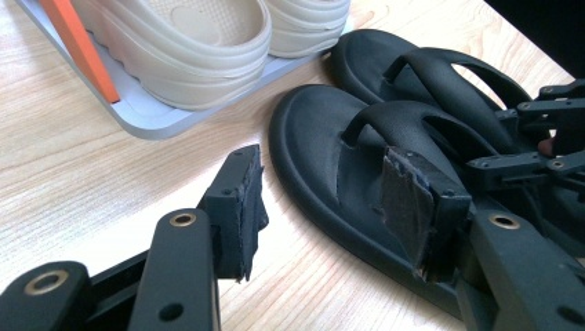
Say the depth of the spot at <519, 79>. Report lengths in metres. Maybe 0.387 metres.
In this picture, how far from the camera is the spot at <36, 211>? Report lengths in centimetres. It's 15.3 centimetres away.
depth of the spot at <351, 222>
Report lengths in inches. Roughly 7.3 inches from the viewpoint.
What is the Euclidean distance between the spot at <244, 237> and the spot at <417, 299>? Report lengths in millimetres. Straight line: 166 millimetres.
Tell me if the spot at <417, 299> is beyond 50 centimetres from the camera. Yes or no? No
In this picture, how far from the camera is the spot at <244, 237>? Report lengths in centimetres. Maybe 8.3 centimetres.
